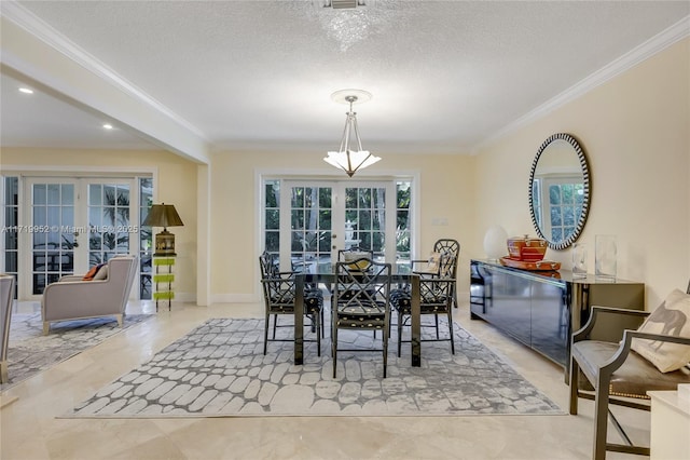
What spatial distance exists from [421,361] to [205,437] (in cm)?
172

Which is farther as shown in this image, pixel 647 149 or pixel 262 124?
pixel 262 124

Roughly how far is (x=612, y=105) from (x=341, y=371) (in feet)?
9.60

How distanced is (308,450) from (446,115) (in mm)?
3365

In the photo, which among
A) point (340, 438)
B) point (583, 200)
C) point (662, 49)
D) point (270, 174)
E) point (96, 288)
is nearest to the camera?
point (340, 438)

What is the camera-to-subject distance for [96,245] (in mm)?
5352

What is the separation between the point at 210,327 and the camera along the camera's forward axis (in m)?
3.86

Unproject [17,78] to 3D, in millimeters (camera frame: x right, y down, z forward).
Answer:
(-1926, -892, 2045)

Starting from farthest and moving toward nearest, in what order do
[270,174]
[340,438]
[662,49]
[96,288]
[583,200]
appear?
[270,174] > [96,288] > [583,200] > [662,49] > [340,438]

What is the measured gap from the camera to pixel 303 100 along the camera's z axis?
337 cm

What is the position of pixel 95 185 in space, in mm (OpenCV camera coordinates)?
(-3847, -690, 5355)

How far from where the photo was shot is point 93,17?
2.04 meters

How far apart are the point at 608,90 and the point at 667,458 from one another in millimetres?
2547

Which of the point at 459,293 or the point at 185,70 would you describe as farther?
the point at 459,293

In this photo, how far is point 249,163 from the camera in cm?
521

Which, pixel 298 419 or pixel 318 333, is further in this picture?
pixel 318 333

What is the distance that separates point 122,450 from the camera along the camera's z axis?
1731 millimetres

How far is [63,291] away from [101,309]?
0.41 m

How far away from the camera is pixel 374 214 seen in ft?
18.0

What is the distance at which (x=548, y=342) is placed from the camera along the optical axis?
108 inches

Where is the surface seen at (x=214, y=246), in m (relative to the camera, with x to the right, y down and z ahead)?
(-1.96, 0.25, 5.21)

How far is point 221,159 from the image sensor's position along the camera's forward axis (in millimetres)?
5195

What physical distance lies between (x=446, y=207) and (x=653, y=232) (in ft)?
10.0
